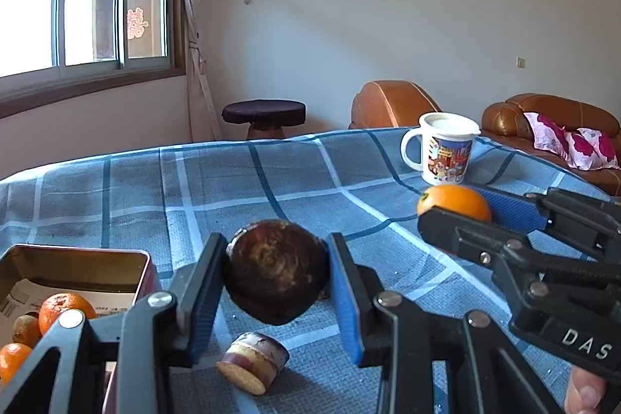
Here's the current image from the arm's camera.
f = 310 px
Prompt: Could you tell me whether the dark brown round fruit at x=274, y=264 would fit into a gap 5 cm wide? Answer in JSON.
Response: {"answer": true}

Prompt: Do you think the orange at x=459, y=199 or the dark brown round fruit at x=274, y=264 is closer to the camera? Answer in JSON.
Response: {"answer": "dark brown round fruit"}

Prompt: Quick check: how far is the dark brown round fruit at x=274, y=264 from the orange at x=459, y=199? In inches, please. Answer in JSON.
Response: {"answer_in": 3.7}

